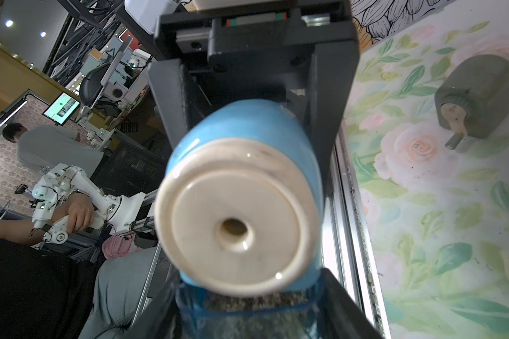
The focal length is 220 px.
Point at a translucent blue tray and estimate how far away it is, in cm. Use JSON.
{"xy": [247, 316], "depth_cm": 7.0}
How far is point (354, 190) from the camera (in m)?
0.371
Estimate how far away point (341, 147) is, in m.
0.429
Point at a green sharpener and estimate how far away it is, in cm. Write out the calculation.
Position in the image: (479, 97)
Edges: (467, 59), (488, 135)
Span in the image = √((488 - 467)² + (135 - 59)²) = 79 px
Physical span ≈ 9.6 cm
Distance = focal length × physical span / span in the image = 220 × 9.6 / 79 = 26.7 cm
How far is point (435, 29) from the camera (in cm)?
42.4
